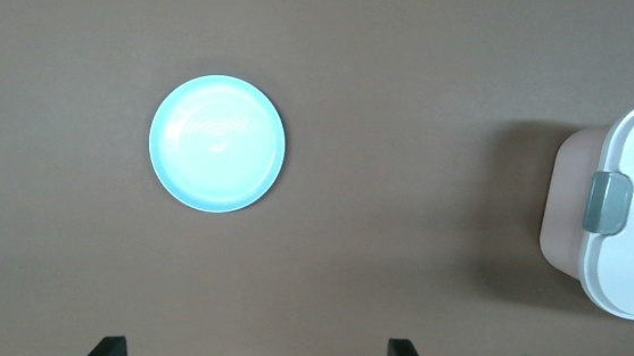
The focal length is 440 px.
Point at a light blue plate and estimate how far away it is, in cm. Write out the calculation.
Position in the image: (216, 143)
Edges: (148, 143), (286, 143)
Size in pixels = 286 - 148 = 138 px
Real size ≈ 19.0 cm
Distance = focal length * real size / size in pixels = 440 * 19.0 / 138 = 60.6 cm
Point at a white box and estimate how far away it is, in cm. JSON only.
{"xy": [614, 261], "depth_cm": 46.1}
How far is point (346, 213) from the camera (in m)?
0.62
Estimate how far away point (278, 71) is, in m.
0.60
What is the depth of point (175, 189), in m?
0.61
